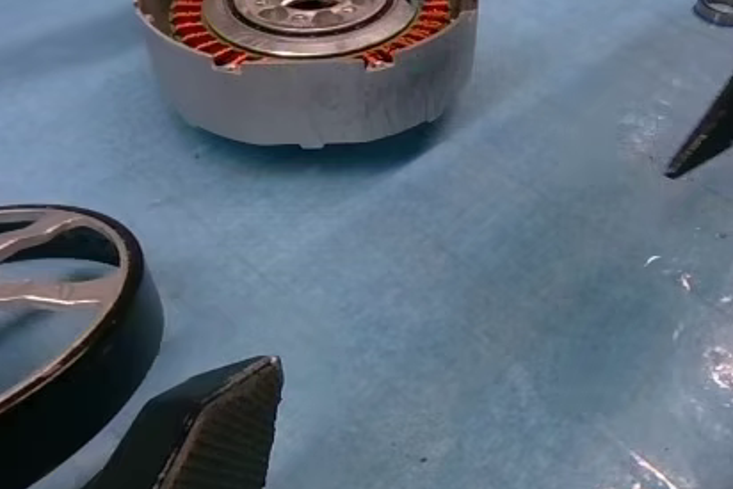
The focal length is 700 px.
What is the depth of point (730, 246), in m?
0.175
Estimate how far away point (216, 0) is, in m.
0.172
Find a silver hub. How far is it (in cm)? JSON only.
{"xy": [312, 4], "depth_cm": 17.5}
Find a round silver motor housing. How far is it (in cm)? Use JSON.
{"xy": [312, 102], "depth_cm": 15.2}
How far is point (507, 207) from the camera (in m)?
0.176
